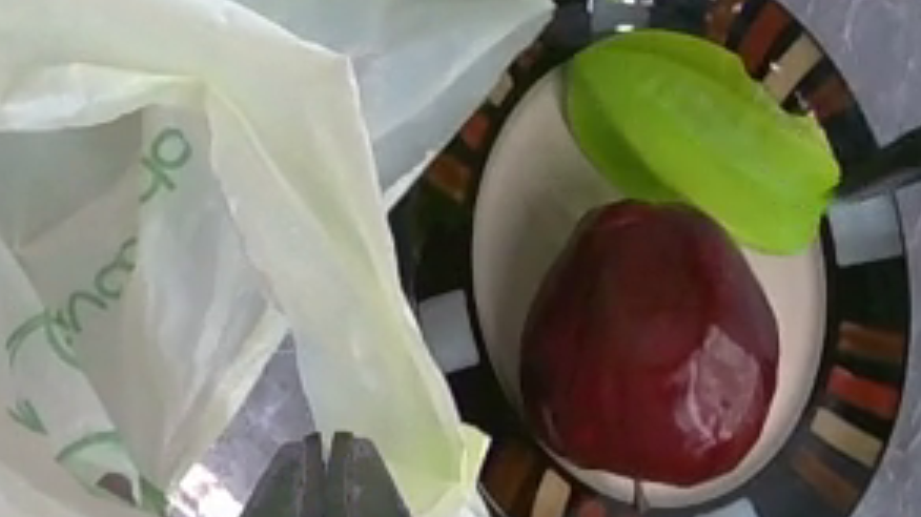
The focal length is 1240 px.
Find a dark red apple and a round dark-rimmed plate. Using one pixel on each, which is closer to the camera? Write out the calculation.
Dark red apple: pixel (648, 360), depth ≈ 34.6 cm
Round dark-rimmed plate: pixel (493, 209), depth ≈ 39.5 cm
Comparison: 34.6 < 39.5
Answer: dark red apple
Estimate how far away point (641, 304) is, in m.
0.35
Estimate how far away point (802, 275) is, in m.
0.46
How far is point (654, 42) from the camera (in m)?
0.40
